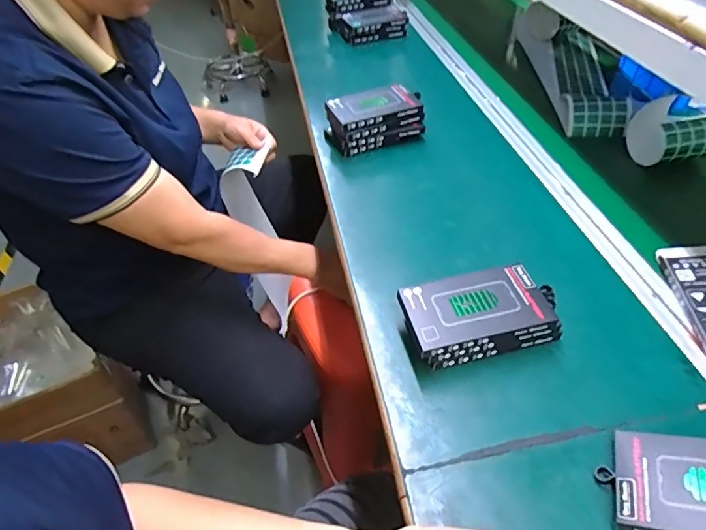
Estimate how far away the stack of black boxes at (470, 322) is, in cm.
47.5
